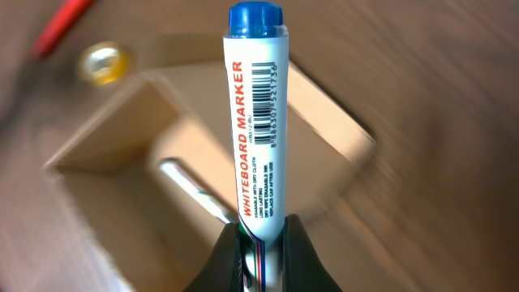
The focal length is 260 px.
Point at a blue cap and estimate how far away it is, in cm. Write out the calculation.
Position in the image: (255, 16)
Opposite edges: (229, 19), (282, 19)
Size in the image = 282 - 229 = 53 px
Actual size ≈ 1.3 cm
Depth = focal length × actual size / size in the image = 260 × 1.3 / 53 = 6.4 cm
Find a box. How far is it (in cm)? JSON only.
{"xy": [163, 121], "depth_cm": 33.3}
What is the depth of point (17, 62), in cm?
41.4
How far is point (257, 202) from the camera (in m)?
0.07
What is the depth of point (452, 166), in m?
0.29
